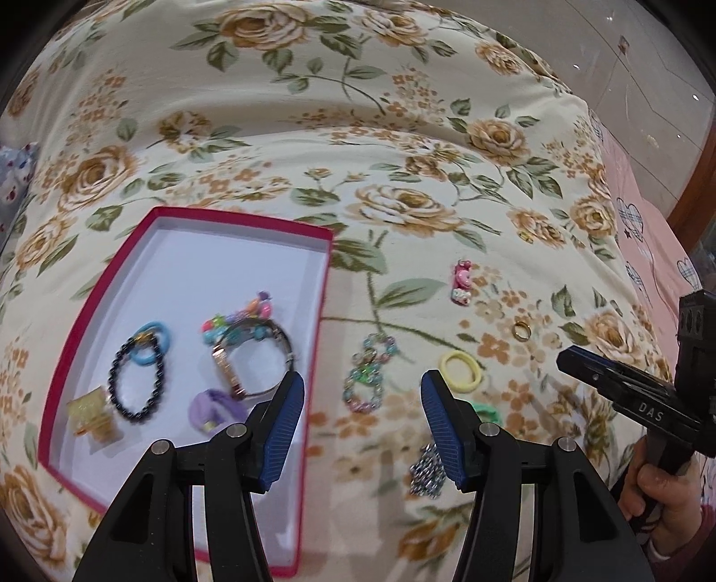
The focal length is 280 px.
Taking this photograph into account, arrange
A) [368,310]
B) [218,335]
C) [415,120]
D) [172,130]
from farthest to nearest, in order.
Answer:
[415,120] > [172,130] > [368,310] > [218,335]

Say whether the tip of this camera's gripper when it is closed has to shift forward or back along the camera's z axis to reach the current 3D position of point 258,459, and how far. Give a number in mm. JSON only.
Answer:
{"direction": "back", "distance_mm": 63}

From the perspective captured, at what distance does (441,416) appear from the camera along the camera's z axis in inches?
3.57

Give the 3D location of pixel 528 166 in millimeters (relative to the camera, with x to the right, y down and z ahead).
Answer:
(419, -355, 539)

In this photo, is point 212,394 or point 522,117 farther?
point 522,117

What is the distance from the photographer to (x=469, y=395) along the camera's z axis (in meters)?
0.21

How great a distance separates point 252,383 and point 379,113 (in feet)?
1.71

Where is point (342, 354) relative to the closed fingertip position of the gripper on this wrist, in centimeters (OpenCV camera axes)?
(-1.6, 0.3, 8.5)

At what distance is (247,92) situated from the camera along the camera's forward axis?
0.34m

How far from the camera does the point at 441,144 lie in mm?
506

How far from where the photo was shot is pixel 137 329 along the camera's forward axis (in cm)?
17.9

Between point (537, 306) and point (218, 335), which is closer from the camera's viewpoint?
point (218, 335)

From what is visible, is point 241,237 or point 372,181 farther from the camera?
point 372,181

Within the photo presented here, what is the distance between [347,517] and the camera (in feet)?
0.46

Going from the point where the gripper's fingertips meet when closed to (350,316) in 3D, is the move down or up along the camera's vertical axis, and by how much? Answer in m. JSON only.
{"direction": "up", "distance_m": 0.026}

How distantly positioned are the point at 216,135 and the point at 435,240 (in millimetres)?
415

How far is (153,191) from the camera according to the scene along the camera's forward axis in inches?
11.77

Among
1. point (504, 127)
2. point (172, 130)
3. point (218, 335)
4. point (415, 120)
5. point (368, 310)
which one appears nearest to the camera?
point (218, 335)

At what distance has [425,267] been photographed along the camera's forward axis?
11.64 inches

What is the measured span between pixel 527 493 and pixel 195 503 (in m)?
0.25

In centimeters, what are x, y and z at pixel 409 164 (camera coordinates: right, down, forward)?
(8.3, -25.3, 44.2)

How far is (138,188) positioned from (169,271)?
0.770 feet

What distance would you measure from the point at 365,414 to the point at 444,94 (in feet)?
2.07

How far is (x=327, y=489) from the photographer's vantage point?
0.15 metres

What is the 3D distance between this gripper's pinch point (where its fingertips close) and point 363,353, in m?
0.09

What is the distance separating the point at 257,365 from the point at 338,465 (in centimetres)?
9.4

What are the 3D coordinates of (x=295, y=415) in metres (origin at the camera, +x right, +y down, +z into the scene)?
(-0.027, 0.043, 0.102)
